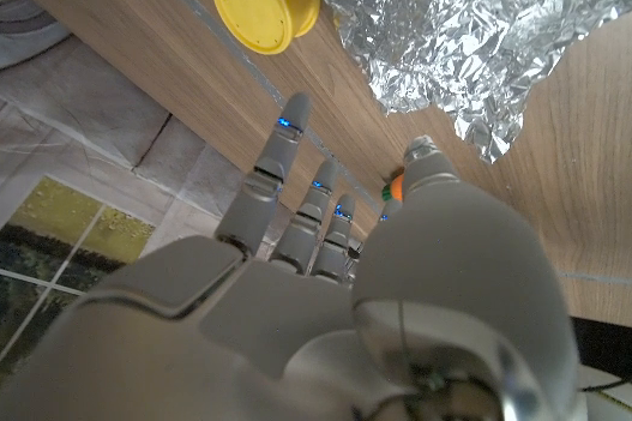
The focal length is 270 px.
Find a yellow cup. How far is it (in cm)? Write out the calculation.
Location: (269, 17)
Edges: (223, 21), (314, 21)
Size in the image = 314 - 223 = 91 px
Actual size ≈ 7.9 cm
Distance from the camera = focal length × actual size / size in the image = 270 × 7.9 / 91 = 23.4 cm
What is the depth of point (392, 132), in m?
0.33
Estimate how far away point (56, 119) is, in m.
0.40
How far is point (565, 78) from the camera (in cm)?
21.5
